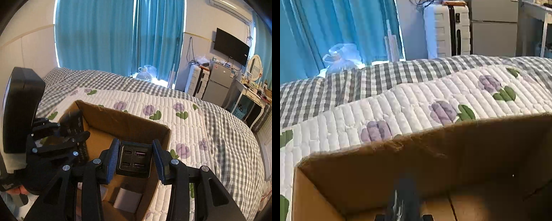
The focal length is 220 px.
Prompt: Quick one: the open cardboard box @ <375, 164> nearer the lens than the fridge @ <493, 18>? Return a boolean.
Response: True

Prompt: Is the surface at <532, 148> at a shallower depth than the surface at <530, 40>? Return a boolean.
Response: True

Prompt: From the camera, how far is the surface at <538, 85>?
Response: Approx. 37.2cm.

